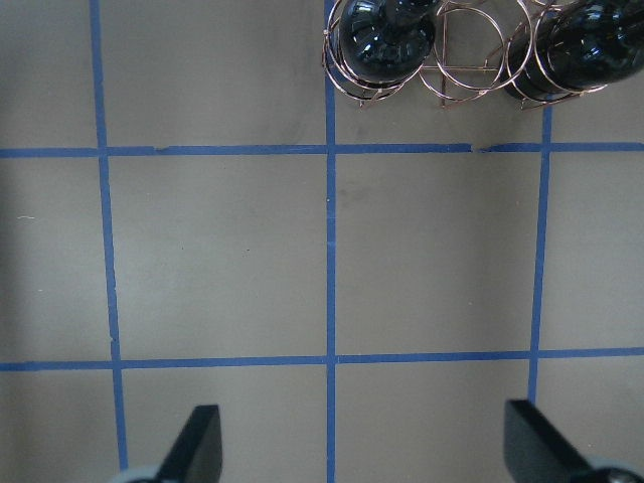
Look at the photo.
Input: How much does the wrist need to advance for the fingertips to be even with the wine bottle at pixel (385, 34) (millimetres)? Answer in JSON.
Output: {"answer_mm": 172}
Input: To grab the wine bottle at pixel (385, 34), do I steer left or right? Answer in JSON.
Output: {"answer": "right"}
